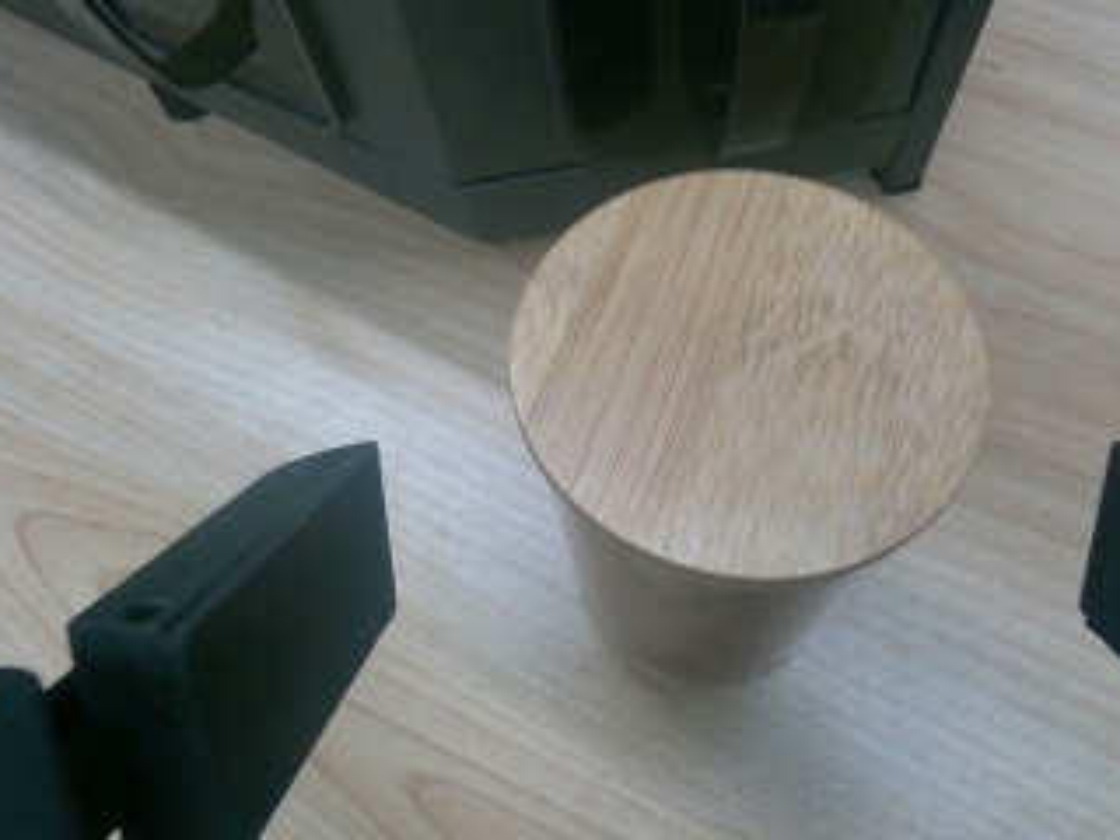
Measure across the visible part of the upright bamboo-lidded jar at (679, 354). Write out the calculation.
Physical size ≈ 6.0 cm
Edge pixels: (564, 233), (873, 557)
Size in the image = √((873 − 564)² + (557 − 233)²) = 448 px
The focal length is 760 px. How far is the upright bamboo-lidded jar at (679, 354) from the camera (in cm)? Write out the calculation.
Distance = focal length × physical size / size in the image = 760 × 6.0 / 448 = 10.2 cm
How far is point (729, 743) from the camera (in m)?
0.15
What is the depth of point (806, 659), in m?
0.16
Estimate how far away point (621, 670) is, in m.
0.16
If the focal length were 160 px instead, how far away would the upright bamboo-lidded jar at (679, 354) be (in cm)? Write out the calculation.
Distance = focal length × physical size / size in the image = 160 × 6.0 / 448 = 2.1 cm
